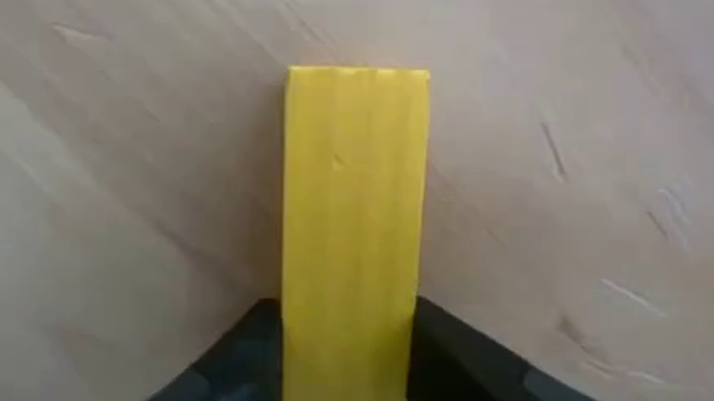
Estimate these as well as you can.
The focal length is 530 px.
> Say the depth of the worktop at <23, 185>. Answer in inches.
3.4
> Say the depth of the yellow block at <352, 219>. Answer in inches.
3.4
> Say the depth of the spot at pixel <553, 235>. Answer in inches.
4.0
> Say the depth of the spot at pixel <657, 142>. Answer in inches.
4.0
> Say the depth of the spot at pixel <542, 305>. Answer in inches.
4.1
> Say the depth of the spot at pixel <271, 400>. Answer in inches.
3.0
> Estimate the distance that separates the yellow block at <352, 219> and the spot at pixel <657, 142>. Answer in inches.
2.3
